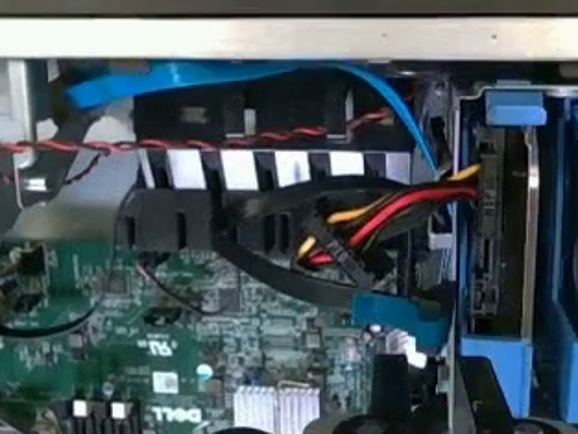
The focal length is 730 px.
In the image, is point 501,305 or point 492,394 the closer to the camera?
point 492,394

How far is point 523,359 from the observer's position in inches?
8.40

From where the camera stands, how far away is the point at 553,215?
243 millimetres

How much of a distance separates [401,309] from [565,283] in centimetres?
11.2

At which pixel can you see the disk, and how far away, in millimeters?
(499, 244), 213 millimeters

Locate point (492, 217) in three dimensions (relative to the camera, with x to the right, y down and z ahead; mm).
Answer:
(59, 0, 204)

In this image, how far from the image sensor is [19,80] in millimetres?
218

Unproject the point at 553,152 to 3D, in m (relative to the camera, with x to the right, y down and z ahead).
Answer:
(0.090, -0.022, 0.238)

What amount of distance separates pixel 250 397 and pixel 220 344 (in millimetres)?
31

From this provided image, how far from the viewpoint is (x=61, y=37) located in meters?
0.20

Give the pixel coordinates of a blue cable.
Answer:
(218,72)

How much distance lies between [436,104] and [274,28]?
3.25 inches

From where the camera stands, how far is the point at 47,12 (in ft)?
0.67

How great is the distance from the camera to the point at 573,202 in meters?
0.25

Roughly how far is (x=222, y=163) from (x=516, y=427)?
190 mm

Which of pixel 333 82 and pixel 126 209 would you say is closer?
pixel 333 82

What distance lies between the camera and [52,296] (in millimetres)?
401

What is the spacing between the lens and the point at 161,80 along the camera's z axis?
21.2 cm

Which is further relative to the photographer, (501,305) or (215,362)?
(215,362)
